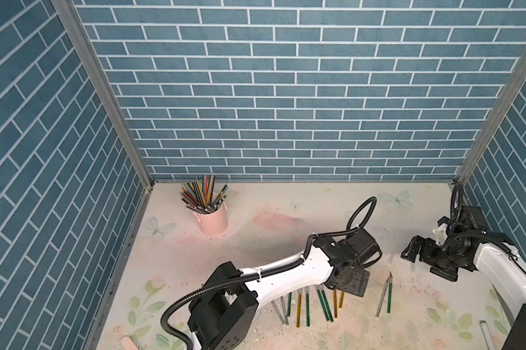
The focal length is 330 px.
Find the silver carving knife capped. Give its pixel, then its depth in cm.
(379, 308), 91.9 cm
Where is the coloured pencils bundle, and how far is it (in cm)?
(198, 194), 100.0 cm
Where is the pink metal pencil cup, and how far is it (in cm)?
(214, 223), 102.4 cm
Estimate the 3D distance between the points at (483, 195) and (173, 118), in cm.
108.3
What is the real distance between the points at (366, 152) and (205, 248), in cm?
64.8
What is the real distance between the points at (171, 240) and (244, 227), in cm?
23.9
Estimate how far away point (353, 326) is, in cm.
89.1
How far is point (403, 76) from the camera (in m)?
0.95
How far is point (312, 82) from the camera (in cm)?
97.0
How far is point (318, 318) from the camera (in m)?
0.90
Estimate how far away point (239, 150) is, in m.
1.17
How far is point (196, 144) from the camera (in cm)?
114.3
